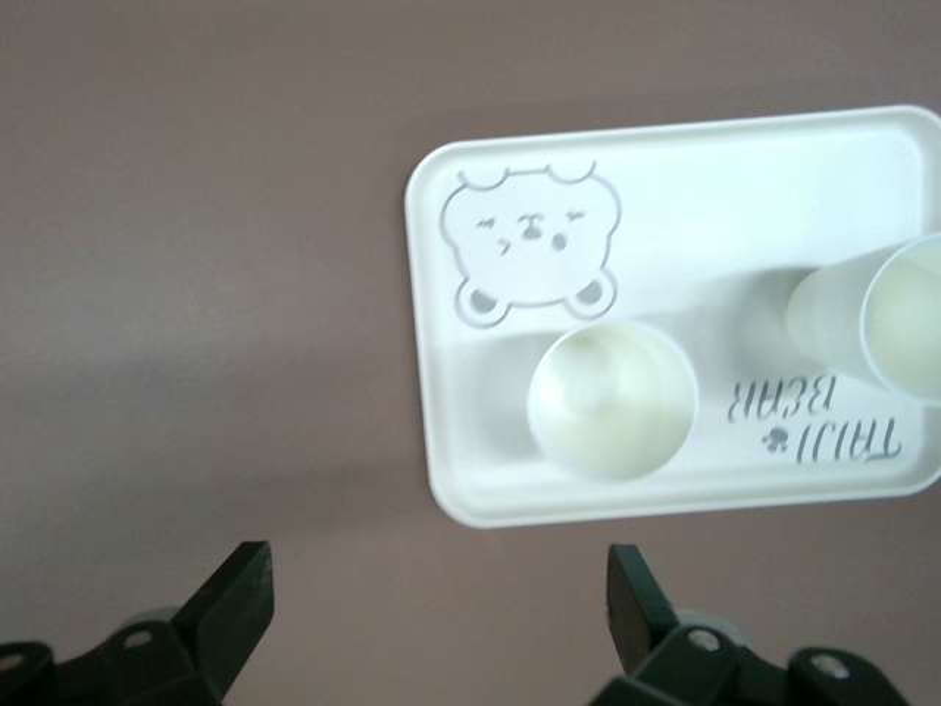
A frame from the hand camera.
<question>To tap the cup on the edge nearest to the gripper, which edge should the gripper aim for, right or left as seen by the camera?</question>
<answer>left</answer>
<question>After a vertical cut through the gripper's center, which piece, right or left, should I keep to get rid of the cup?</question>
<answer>left</answer>
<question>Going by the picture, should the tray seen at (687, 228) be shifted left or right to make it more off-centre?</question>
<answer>right</answer>
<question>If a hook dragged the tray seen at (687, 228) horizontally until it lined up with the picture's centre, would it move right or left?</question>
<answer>left</answer>
